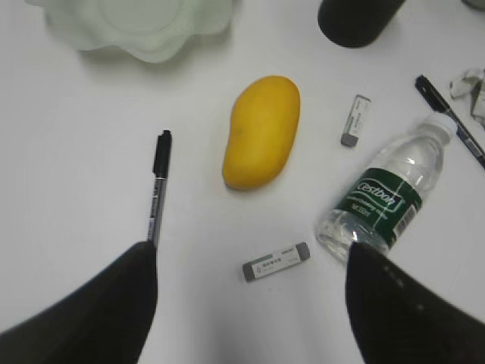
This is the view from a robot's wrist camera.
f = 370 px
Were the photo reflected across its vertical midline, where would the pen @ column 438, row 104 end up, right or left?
left
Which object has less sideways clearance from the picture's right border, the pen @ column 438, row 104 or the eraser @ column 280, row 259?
the pen
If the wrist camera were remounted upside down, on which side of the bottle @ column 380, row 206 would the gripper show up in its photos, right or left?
right
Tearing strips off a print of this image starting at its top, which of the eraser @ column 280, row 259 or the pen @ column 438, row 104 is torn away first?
the pen
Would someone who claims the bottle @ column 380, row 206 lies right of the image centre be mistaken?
no
